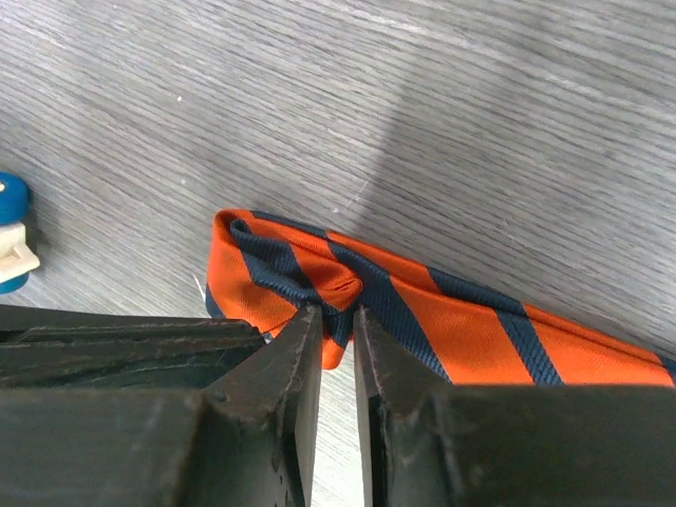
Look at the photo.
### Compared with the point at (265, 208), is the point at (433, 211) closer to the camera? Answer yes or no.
yes

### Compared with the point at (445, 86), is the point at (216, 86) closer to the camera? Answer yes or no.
no

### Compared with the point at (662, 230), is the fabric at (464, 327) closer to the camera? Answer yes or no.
no

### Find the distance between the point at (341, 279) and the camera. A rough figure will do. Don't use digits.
fourteen centimetres

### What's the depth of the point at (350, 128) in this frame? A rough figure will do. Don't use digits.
thirteen centimetres

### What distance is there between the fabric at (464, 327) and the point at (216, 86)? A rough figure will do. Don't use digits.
eleven centimetres

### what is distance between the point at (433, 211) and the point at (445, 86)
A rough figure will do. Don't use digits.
three centimetres

